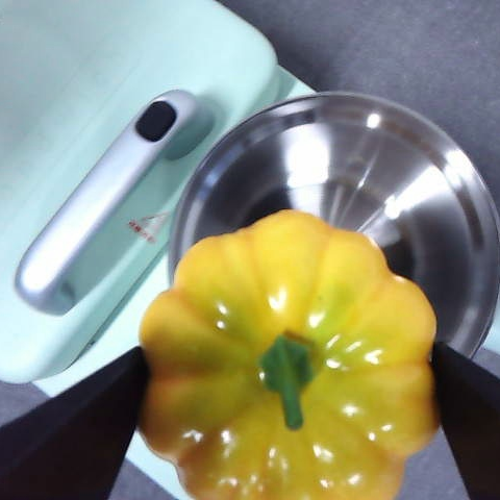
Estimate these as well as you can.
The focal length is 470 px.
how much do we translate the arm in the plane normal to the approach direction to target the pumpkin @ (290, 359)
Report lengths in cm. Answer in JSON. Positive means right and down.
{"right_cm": 0.0, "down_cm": -1.2}
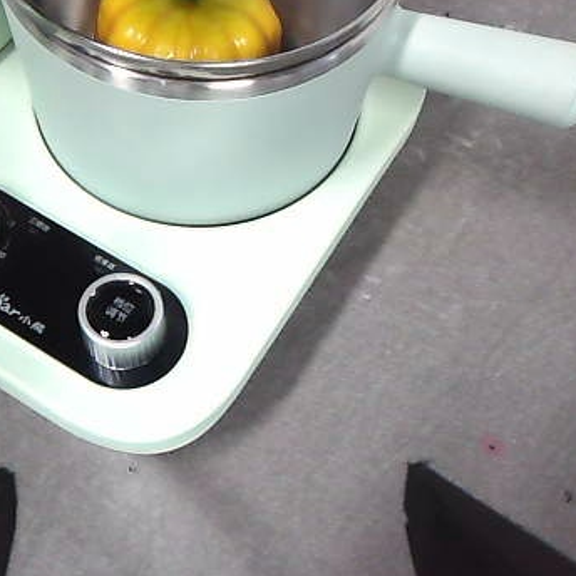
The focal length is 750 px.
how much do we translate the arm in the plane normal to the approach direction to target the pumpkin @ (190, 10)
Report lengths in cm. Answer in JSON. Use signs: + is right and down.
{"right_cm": -0.8, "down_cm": -7.5}
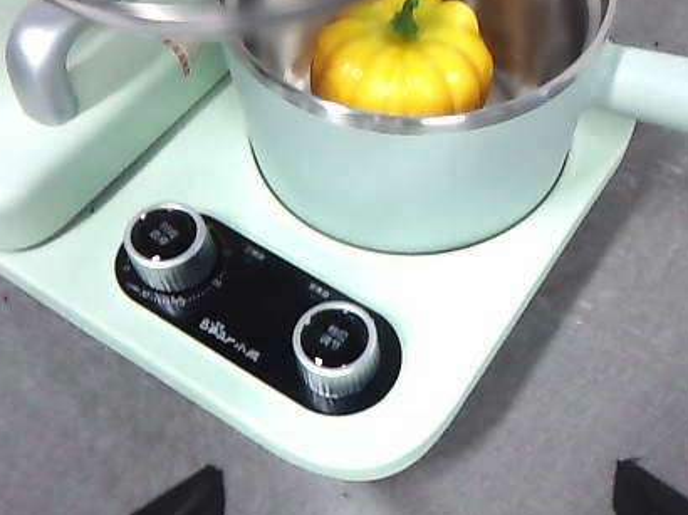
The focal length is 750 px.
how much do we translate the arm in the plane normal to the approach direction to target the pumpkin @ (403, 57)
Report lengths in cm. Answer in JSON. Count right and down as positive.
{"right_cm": -0.6, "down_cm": -5.5}
